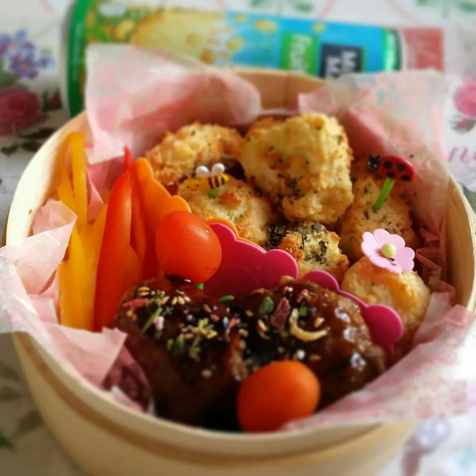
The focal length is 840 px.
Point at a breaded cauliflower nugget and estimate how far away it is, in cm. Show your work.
Position in the image: (302, 167)
Edges: (256, 128), (348, 206)
Size in pixels = √((348 − 256)² + (206 − 128)²) = 121 px
Actual size ≈ 4.1 cm
Distance = focal length × actual size / size in pixels = 840 × 4.1 / 121 = 28.5 cm
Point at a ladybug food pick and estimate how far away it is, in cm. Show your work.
Position in the image: (390, 173)
Edges: (375, 210), (397, 155)
Size in pixels = √((397 − 375)² + (210 − 155)²) = 59 px
Actual size ≈ 2.0 cm
Distance = focal length × actual size / size in pixels = 840 × 2.0 / 59 = 28.5 cm
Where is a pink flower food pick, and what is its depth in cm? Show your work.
Position in the image: (387, 251)
Edges: (362, 237), (413, 266)
Size in pixels = √((413 − 362)² + (266 − 237)²) = 59 px
Actual size ≈ 1.9 cm
Distance = focal length × actual size / size in pixels = 840 × 1.9 / 59 = 27.1 cm
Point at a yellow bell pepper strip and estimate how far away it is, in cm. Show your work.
Position in the image: (79, 243)
Edges: (77, 133), (80, 327)
Size in pixels = √((80 − 77)² + (327 − 133)²) = 194 px
Actual size ≈ 6.4 cm
Distance = focal length × actual size / size in pixels = 840 × 6.4 / 194 = 27.7 cm
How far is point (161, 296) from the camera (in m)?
0.247
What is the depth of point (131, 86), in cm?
32.9
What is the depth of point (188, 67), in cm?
33.9
